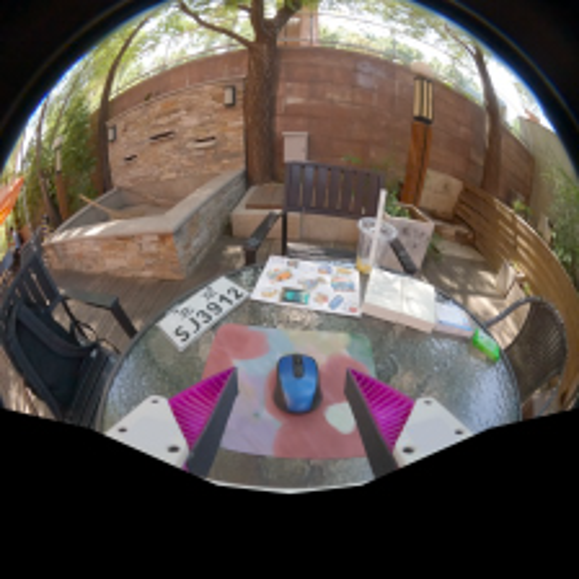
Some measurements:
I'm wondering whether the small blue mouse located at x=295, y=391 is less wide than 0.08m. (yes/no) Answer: yes
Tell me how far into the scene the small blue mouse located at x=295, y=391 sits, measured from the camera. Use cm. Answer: 25.7
